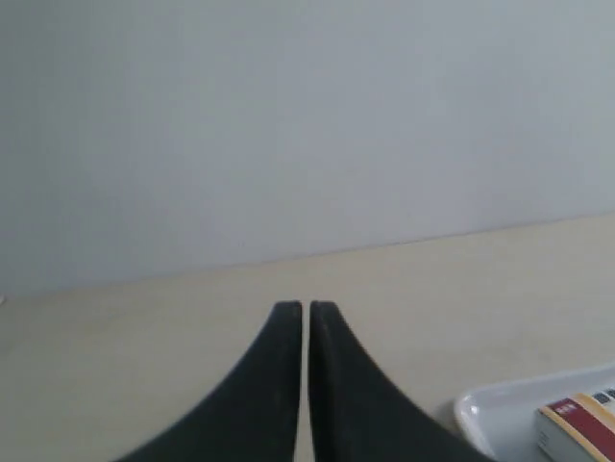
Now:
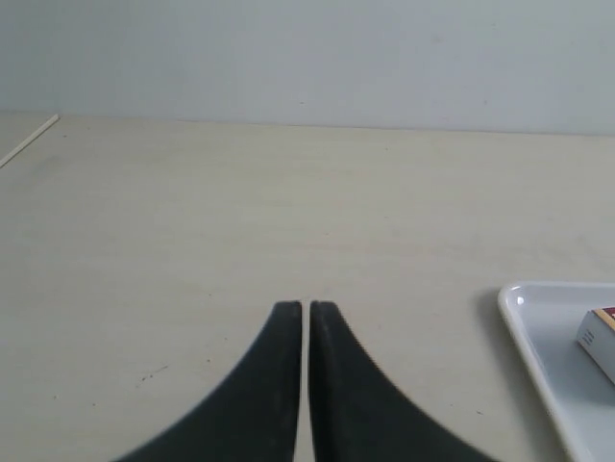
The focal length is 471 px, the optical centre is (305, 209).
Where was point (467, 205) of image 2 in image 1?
[412, 316]
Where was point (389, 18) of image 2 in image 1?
[309, 158]
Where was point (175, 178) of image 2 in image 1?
[123, 342]
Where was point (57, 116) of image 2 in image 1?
[0, 297]
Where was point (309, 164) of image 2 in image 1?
[258, 301]
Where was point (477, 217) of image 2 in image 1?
[422, 327]
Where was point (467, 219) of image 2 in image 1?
[414, 331]
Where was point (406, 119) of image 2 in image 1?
[344, 240]
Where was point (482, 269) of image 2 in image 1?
[436, 382]
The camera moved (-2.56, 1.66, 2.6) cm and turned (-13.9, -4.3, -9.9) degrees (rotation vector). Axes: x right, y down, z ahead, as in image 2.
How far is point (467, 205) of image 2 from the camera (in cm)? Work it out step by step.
In image 1: (412, 316)
Lens distortion: small
Without the rotation = (412, 316) rotated by (13.9, 4.3, 9.9) degrees = (436, 221)
Parallax in x = 436 − 467 = -31 px
Pixels from centre = 436 − 305 = 131 px
Depth = (focal length × move right − pixels from centre × move ahead) / parallax = (471 × (-2.56) − 131 × 2.6) / (-31) = (-1205.76 − 340.6) / (-31) = -1546.36 / (-31) = 49.9 cm
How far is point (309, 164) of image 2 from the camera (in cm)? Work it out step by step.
In image 1: (258, 301)
Lens distortion: small
Without the rotation = (258, 301) rotated by (13.9, 4.3, 9.9) degrees = (289, 180)
Parallax in x = 289 − 309 = -20 px
Pixels from centre = 289 − 305 = -16 px
Depth = (focal length × move right − pixels from centre × move ahead) / parallax = (471 × (-2.56) − (-16) × 2.6) / (-20) = (-1205.76 − (-41.6)) / (-20) = -1164.16 / (-20) = 58.2 cm
